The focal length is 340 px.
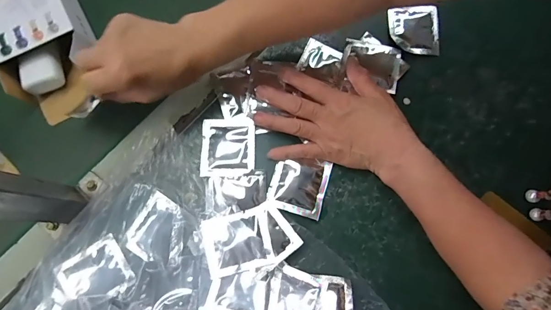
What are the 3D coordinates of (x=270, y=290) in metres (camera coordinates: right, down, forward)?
(-0.006, 0.142, 0.356)

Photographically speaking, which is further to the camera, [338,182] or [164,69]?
[338,182]

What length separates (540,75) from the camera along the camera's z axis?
1.418ft

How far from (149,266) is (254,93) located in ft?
0.755

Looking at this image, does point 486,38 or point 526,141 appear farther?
point 486,38

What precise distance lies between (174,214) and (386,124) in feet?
0.828

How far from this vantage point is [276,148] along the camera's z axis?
1.311 ft

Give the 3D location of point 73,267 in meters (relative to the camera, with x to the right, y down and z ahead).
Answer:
(-0.222, 0.124, 0.374)

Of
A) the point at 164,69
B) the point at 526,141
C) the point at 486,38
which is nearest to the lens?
the point at 164,69

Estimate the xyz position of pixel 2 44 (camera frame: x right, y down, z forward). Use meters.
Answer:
(-0.312, -0.127, 0.388)

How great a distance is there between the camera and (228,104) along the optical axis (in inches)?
16.32

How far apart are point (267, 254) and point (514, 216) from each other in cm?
28.5

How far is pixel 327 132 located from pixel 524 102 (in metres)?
0.256

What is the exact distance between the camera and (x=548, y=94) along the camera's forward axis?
421 millimetres

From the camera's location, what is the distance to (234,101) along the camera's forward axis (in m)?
0.416

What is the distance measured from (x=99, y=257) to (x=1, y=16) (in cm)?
30.2

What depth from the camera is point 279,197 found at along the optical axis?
0.386 metres

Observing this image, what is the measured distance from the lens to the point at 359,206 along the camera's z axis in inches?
15.42

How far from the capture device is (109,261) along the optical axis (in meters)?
0.376

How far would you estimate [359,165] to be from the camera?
387 millimetres

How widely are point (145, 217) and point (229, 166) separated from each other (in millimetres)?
109

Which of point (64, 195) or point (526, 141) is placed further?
point (526, 141)

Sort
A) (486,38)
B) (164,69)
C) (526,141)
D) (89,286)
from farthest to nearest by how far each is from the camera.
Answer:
(486,38) → (526,141) → (89,286) → (164,69)
